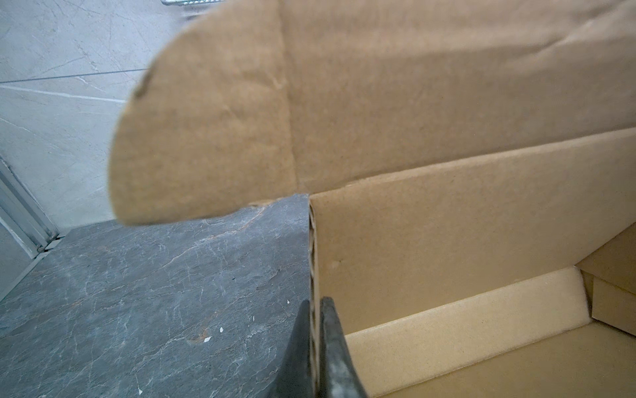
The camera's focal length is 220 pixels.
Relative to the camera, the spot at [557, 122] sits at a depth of 0.08 m.
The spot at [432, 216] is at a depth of 0.10 m.
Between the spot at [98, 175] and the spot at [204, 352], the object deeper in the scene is the spot at [98, 175].
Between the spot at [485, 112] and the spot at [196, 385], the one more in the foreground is the spot at [485, 112].
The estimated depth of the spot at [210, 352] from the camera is 0.22 m.
